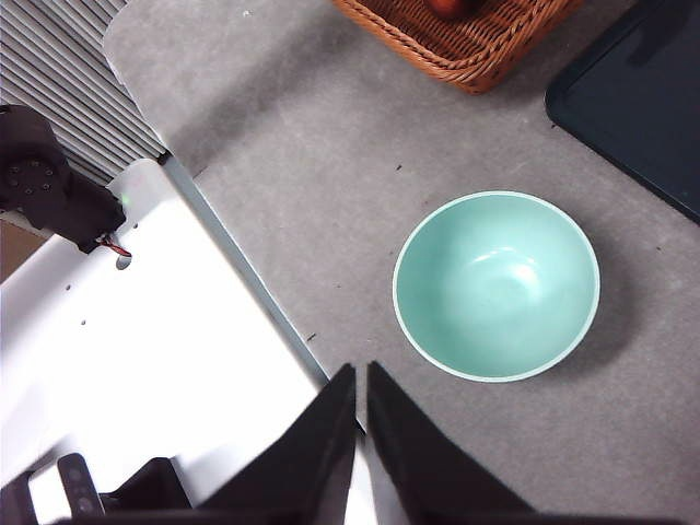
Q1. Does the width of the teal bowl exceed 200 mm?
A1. no

